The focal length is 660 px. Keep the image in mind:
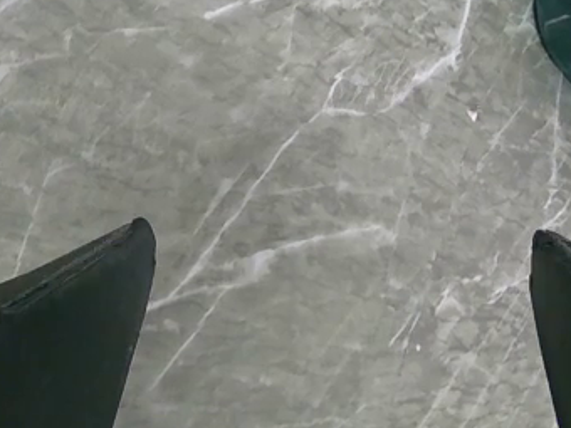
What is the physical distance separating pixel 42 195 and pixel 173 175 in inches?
2.36

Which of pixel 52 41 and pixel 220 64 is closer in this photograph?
pixel 52 41

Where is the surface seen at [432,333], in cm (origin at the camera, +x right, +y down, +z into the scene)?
(9.2, 7.4, 40.9)

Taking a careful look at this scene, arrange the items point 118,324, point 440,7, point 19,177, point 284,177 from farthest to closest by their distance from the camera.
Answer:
point 440,7 → point 284,177 → point 19,177 → point 118,324

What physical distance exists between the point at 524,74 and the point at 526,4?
0.182ft

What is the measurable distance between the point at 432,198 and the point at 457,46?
0.354 ft

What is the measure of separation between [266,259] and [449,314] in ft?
0.450

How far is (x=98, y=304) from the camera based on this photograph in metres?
0.127

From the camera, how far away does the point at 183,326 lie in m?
0.331

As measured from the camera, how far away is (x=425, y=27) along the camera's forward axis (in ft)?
1.361

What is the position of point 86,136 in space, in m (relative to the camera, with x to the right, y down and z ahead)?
(-0.090, -0.036, 0.310)

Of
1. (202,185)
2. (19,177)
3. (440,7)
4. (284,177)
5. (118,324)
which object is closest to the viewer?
(118,324)

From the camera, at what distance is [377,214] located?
391 mm

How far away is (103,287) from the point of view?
0.420 feet

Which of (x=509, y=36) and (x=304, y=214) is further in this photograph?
(x=509, y=36)

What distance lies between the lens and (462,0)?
0.433m

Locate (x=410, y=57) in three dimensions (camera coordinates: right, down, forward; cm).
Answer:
(8.0, -10.0, 40.8)

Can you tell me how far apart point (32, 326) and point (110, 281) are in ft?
0.092

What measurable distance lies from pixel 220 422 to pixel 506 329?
8.31 inches

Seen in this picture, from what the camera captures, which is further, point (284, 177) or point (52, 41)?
point (284, 177)

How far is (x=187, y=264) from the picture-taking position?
1.090 ft

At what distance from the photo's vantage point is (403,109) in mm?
404

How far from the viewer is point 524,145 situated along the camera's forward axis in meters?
0.459
